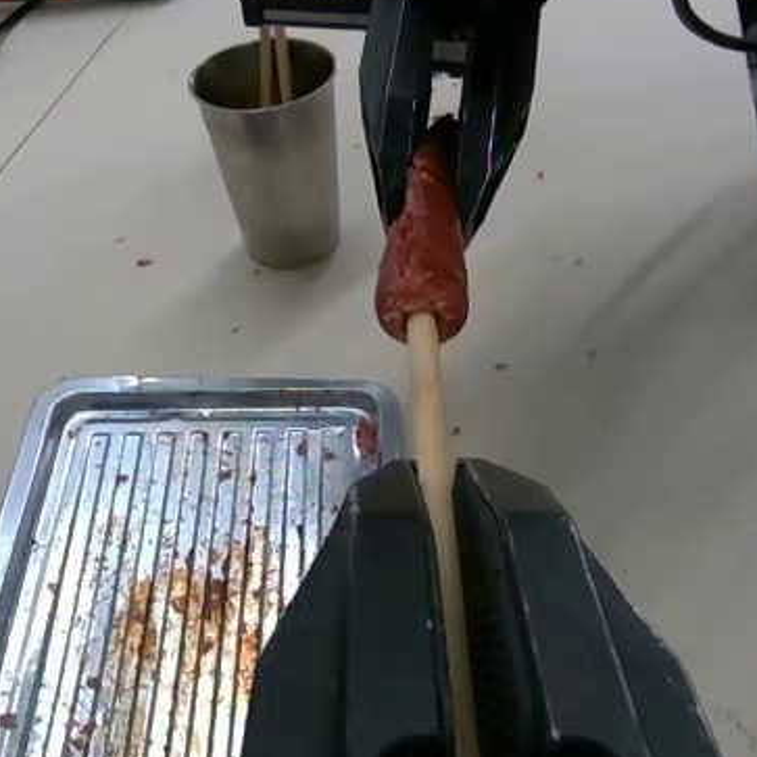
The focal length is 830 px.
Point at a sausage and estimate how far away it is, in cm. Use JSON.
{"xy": [424, 267], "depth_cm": 14.4}
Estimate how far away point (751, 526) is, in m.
0.275
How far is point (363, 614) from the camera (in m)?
0.066
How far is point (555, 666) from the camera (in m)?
0.062
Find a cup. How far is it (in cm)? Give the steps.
Position in the image: (276, 153)
Opposite edges: (215, 155), (336, 152)
Size in pixels = sqrt((336 - 215)**2 + (155 - 152)**2) = 121 px
Actual size ~ 5.0 cm
Distance = focal length * actual size / size in pixels = 830 * 5.0 / 121 = 34.3 cm
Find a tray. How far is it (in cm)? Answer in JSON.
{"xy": [167, 514], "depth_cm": 29.4}
